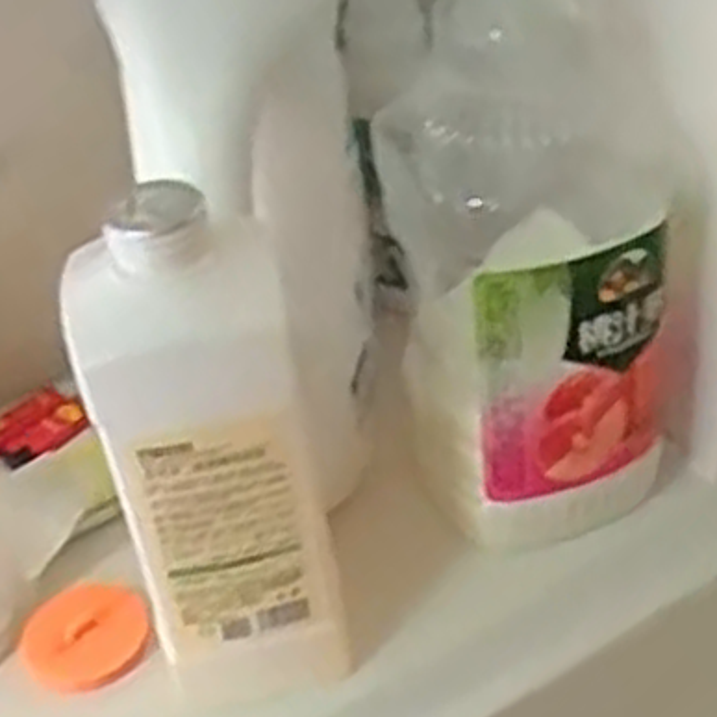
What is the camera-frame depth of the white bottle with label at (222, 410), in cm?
54.4
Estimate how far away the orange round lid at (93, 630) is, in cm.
60.9
